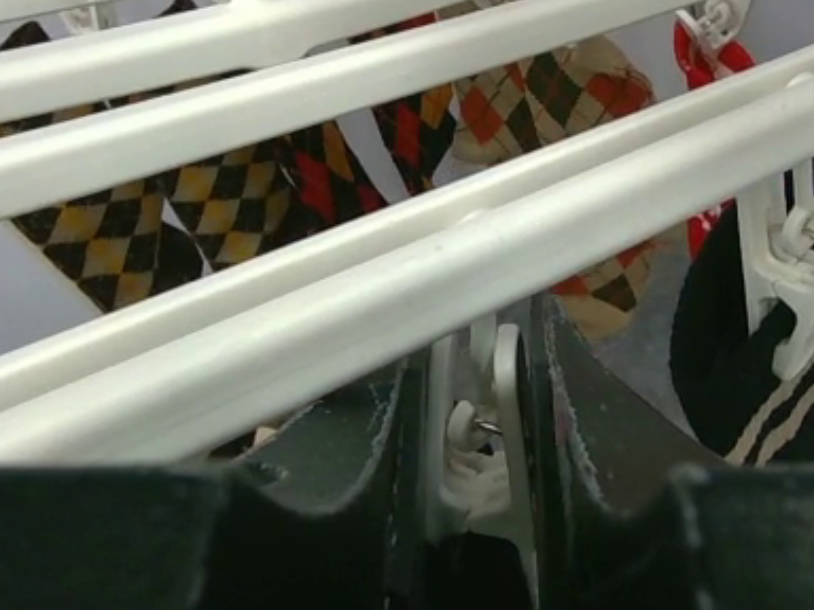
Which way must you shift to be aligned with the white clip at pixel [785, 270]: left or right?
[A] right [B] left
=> A
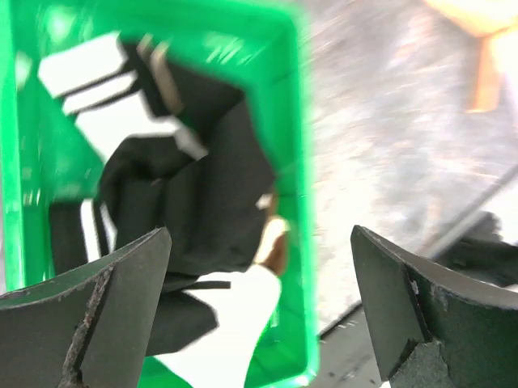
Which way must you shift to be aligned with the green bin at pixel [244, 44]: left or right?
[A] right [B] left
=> B
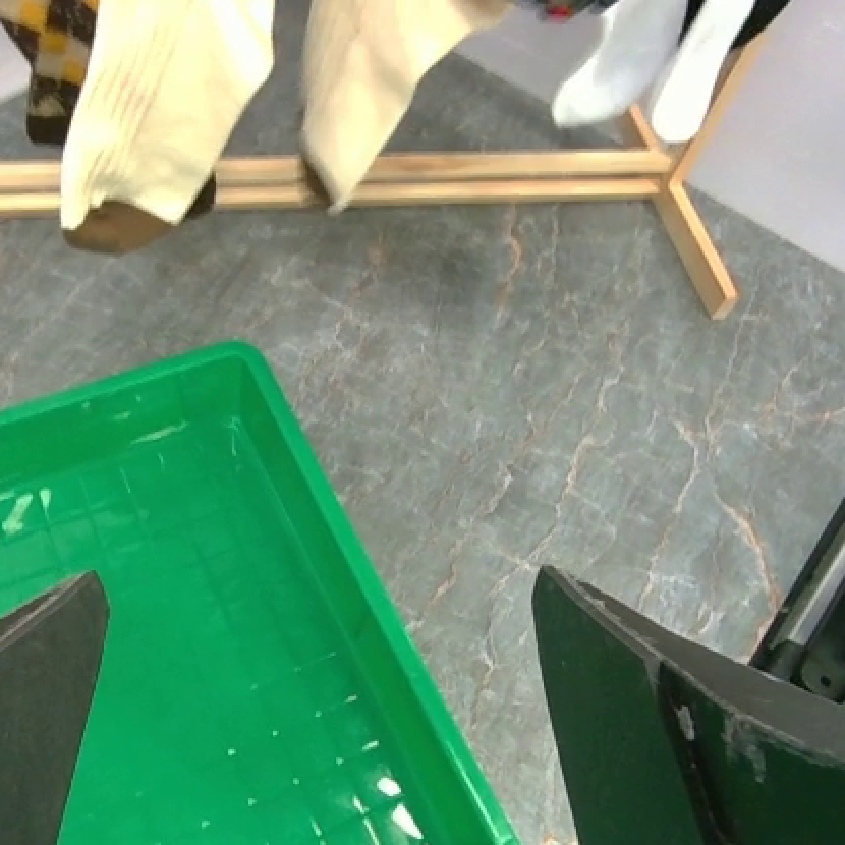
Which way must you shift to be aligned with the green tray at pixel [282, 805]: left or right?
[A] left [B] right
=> A
